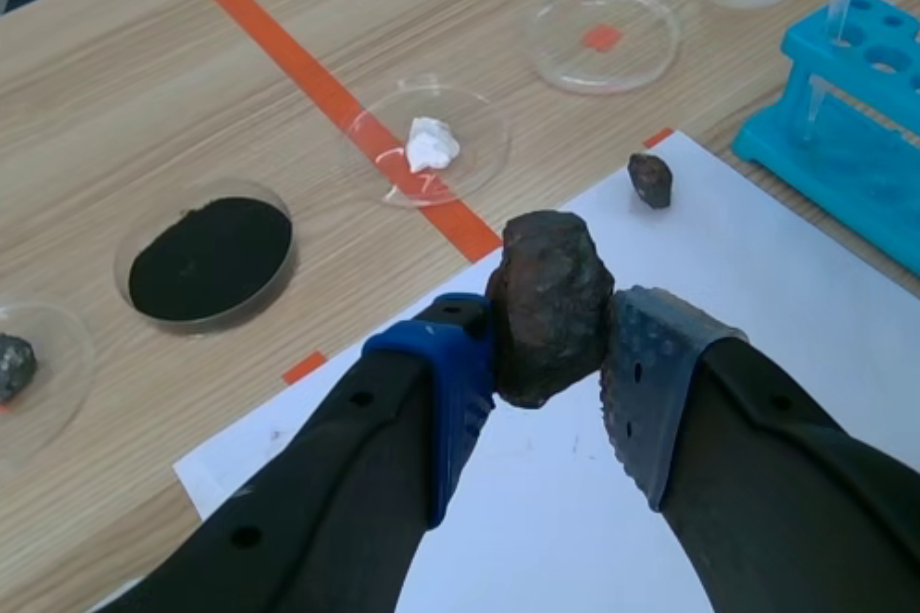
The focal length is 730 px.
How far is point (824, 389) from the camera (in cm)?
30.0
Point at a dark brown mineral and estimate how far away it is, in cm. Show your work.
Position in the image: (648, 169)
Endpoints: (649, 154), (649, 204)
Span in the image = 204 - 154 = 50 px
Actual span: about 2.4 cm
Distance = focal length * actual span / span in the image = 730 * 2.4 / 50 = 35.0 cm
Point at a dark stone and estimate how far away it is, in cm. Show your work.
Position in the image: (548, 289)
Endpoints: (550, 212), (550, 395)
Span in the image = 395 - 212 = 183 px
Actual span: about 3.6 cm
Distance = focal length * actual span / span in the image = 730 * 3.6 / 183 = 14.4 cm
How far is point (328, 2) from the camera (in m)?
0.471
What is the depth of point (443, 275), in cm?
34.6
